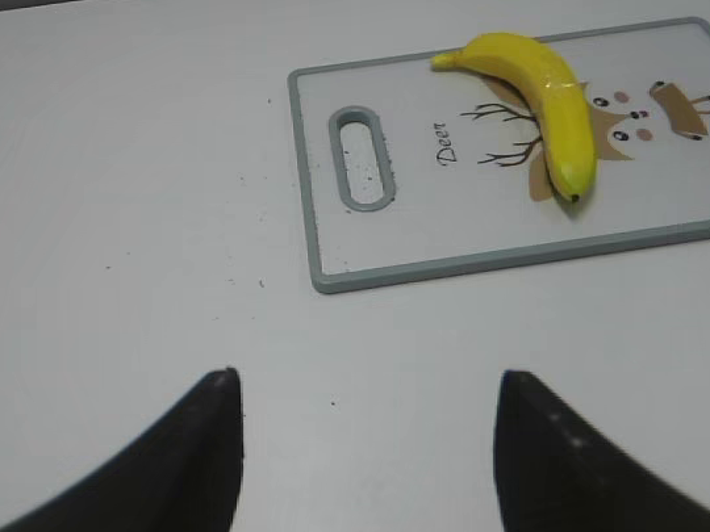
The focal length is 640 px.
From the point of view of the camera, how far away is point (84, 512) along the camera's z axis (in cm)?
7.4

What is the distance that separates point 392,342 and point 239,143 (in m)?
0.22

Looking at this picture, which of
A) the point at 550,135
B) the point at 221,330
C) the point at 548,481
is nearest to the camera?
the point at 548,481

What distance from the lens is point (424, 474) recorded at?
1.169 ft

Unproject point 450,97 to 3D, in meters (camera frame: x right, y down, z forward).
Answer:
(0.079, -0.139, 0.531)

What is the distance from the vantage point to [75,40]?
1.998 feet

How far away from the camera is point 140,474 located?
0.08 m

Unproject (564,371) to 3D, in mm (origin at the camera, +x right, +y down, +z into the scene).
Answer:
(125, 62, 388)

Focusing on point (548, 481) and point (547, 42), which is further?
point (547, 42)

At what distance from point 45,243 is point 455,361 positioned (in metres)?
0.30

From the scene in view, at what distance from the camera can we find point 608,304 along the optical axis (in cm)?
41.3

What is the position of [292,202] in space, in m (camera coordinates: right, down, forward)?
(-0.046, -0.047, 0.476)

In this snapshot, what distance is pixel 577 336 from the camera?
1.313 ft

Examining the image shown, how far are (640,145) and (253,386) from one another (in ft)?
1.10

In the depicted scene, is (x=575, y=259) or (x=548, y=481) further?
(x=575, y=259)

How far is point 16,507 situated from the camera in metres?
0.36

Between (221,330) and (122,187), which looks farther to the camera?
(122,187)

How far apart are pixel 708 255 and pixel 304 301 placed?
0.885 feet

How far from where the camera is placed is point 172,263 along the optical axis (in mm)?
449

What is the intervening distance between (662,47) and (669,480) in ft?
1.24

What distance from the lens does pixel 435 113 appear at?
1.708 feet

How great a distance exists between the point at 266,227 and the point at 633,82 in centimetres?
32.3

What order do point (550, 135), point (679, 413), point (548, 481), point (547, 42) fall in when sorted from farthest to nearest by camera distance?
point (547, 42) → point (550, 135) → point (679, 413) → point (548, 481)
